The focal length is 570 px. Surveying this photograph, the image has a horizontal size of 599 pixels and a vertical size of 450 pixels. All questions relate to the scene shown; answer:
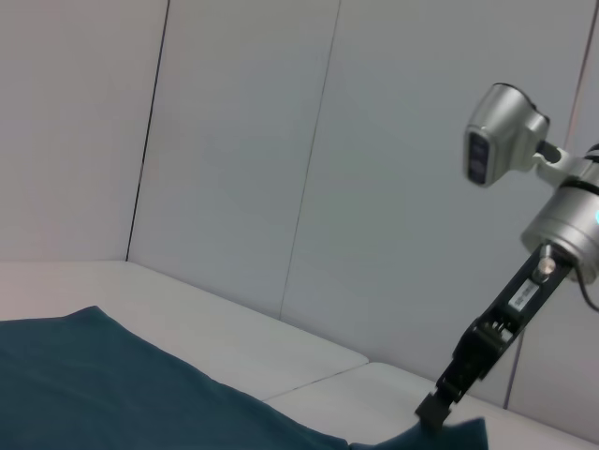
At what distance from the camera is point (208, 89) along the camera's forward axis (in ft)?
3.532

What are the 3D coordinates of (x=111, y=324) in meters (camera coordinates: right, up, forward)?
(-0.234, -0.123, 0.739)

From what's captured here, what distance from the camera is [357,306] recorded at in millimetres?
900

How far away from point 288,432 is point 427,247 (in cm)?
39.2

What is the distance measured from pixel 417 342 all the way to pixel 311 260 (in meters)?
0.221

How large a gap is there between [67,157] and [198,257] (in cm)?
29.4

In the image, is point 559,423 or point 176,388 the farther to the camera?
point 559,423

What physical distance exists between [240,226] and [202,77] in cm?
29.7

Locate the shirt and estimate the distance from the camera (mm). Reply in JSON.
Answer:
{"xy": [111, 383], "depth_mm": 581}

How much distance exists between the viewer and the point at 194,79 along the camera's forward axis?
3.593ft

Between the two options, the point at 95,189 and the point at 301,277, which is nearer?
the point at 301,277

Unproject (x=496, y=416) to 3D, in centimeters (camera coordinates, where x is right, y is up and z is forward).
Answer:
(25.7, -23.7, 72.8)

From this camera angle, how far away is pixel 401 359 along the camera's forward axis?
2.795 ft

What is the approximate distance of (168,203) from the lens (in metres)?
1.128

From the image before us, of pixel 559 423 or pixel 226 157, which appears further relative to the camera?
pixel 226 157

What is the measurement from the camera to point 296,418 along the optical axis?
0.599 metres

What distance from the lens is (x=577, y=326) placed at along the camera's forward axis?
2.381 ft

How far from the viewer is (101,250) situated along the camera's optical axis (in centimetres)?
113.0
